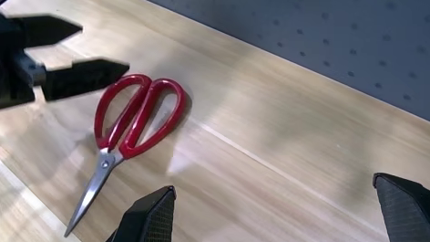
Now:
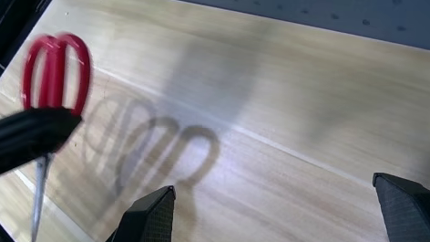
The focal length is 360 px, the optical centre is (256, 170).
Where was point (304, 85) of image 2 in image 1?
[269, 103]
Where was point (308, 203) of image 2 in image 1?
[259, 197]
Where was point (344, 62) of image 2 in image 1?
[304, 91]
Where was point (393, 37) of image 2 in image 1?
[344, 80]
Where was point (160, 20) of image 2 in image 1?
[147, 22]
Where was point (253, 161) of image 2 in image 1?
[216, 157]
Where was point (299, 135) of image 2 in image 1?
[259, 142]
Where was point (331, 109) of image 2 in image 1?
[288, 125]
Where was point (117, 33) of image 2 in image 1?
[103, 24]
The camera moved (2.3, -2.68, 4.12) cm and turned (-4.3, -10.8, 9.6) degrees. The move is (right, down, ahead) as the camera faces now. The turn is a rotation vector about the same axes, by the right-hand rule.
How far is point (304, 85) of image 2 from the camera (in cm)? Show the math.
Match in image 1: (269, 103)
Lens distortion: small
With the camera's turn undone = (269, 103) rotated by (4.3, 10.8, -9.6) degrees = (324, 66)
Parallax in x = 324 − 304 = 20 px
Pixels from centre = 324 − 256 = 68 px
Depth = (focal length × move right − pixels from centre × move ahead) / parallax = (360 × 2.3 − 68 × 4.12) / 20 = (828 − 280.16) / 20 = 547.84 / 20 = 27.4 cm
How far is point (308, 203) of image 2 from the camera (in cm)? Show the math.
Match in image 1: (259, 197)
Lens distortion: small
With the camera's turn undone = (259, 197) rotated by (4.3, 10.8, -9.6) degrees = (330, 164)
Parallax in y = 164 − 203 = -39 px
Pixels from centre = 164 − 170 = -6 px
Depth = (focal length × move down − pixels from centre × move ahead) / parallax = (360 × (-2.68) − (-6) × 4.12) / (-39) = (-964.8 − (-24.72)) / (-39) = -940.08 / (-39) = 24.1 cm
